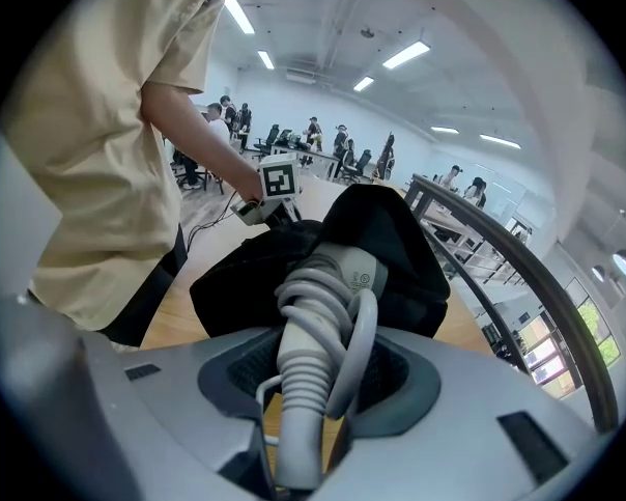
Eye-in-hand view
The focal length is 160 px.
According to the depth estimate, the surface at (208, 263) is 28.4 cm from the camera.
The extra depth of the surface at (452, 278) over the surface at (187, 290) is 131.8 cm.
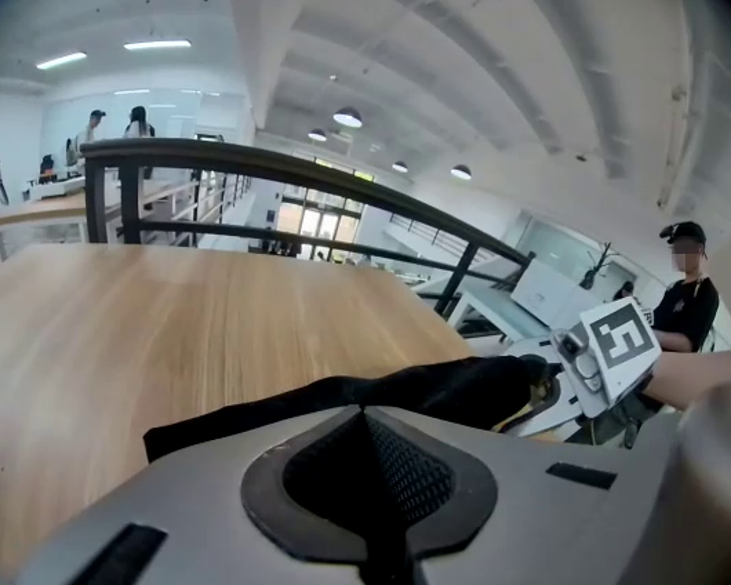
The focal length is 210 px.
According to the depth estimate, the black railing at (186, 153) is 36.7 cm from the camera.
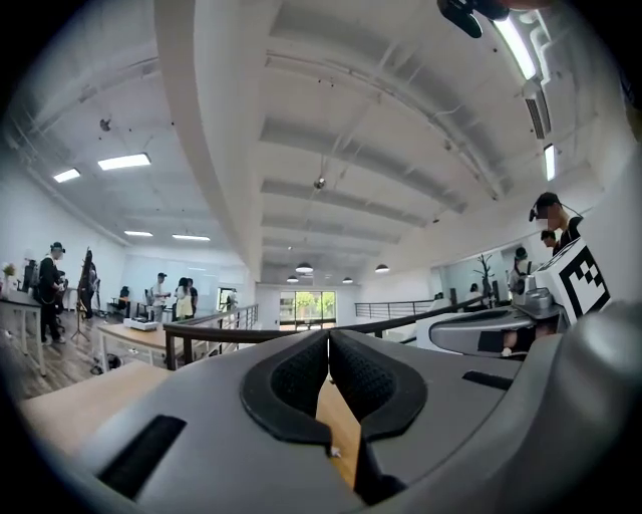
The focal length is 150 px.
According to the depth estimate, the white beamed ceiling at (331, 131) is 206.7 cm from the camera.
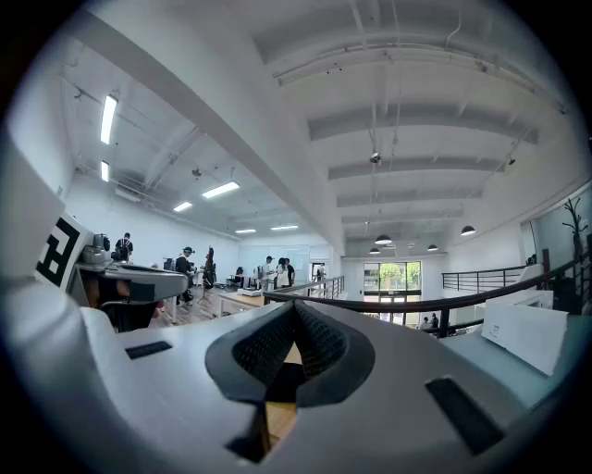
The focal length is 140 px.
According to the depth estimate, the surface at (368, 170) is 311.8 cm from the camera.
